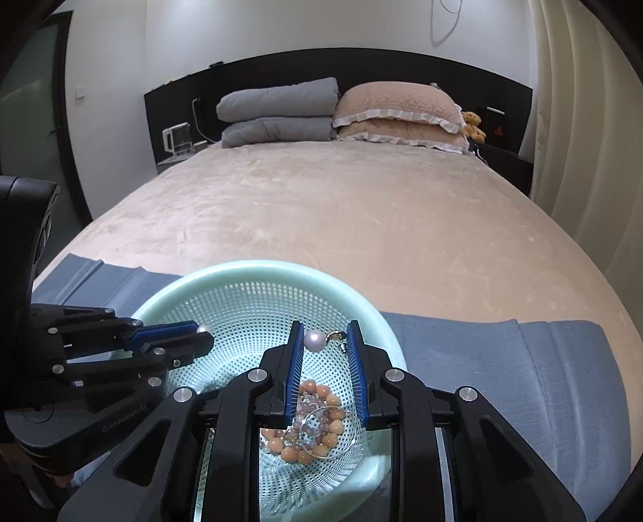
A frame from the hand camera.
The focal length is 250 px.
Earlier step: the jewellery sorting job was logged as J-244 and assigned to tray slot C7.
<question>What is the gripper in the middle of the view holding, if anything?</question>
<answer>A beaded piece with a pearl</answer>
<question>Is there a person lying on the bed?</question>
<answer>No, nobody is lying on the bed.</answer>
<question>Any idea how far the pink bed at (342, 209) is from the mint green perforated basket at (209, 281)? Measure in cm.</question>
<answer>31.0 centimetres</answer>
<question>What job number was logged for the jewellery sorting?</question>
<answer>J-244</answer>
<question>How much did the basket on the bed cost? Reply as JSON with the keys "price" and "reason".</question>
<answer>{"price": null, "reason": "The photo can't show what the basket cost."}</answer>
